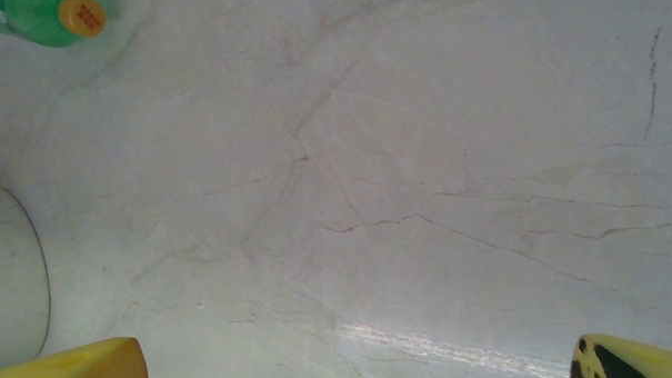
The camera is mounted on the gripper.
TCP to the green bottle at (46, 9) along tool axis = 302 mm
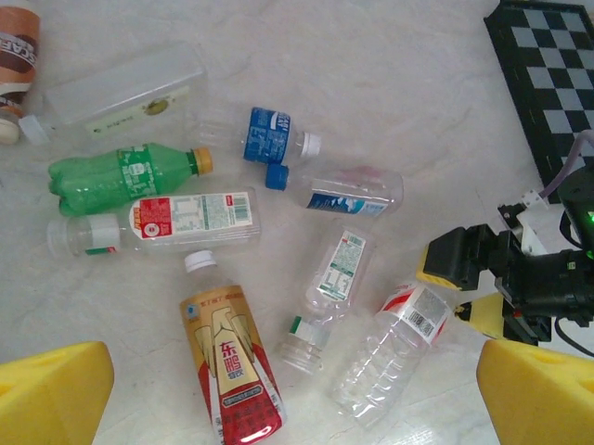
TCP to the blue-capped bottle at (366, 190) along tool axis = 327 mm
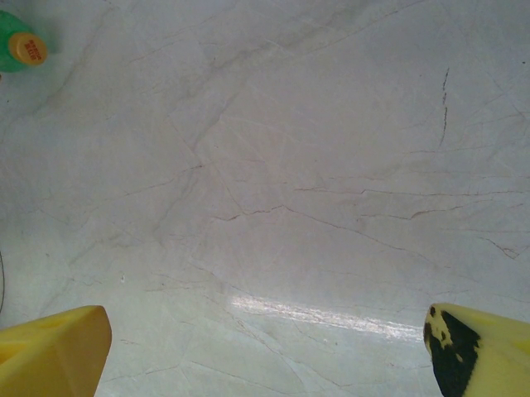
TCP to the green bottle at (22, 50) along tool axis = 288 mm
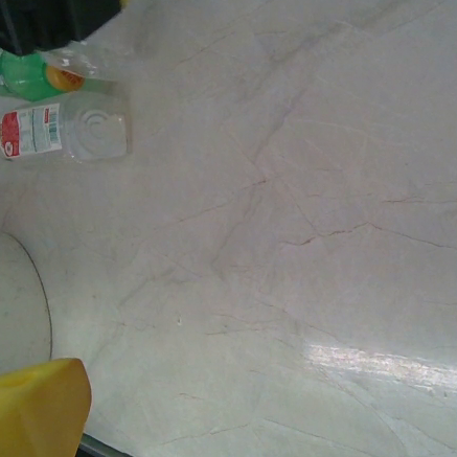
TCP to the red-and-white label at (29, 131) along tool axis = 291 mm
